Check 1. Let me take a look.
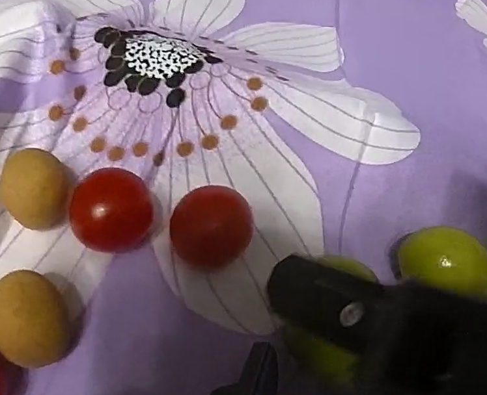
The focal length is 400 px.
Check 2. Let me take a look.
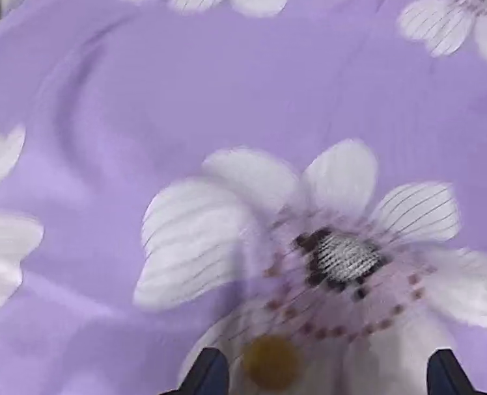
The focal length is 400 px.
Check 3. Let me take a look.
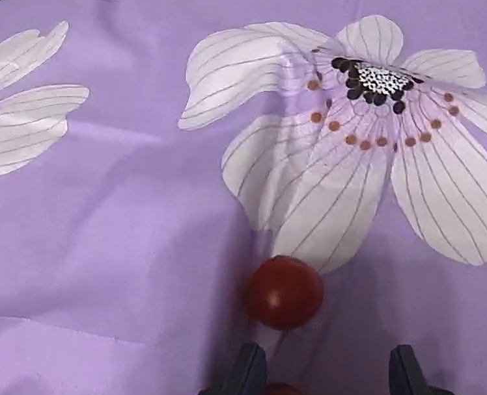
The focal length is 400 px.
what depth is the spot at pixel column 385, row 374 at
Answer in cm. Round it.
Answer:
The distance from the camera to the spot at pixel column 385, row 374 is 14 cm.
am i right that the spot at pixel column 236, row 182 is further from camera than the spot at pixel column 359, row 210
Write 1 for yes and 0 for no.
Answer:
0
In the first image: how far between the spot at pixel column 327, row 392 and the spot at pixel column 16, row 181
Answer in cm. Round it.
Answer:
The straight-line distance between the spot at pixel column 327, row 392 and the spot at pixel column 16, row 181 is 13 cm.
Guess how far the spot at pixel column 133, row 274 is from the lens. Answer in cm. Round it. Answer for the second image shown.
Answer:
Looking through the camera, the spot at pixel column 133, row 274 is about 21 cm away.
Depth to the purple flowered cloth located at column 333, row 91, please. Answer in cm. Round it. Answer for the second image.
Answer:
The purple flowered cloth located at column 333, row 91 lies at roughly 35 cm from the camera.
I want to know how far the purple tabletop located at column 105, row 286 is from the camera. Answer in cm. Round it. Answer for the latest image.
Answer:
The z-distance from the camera to the purple tabletop located at column 105, row 286 is 16 cm.
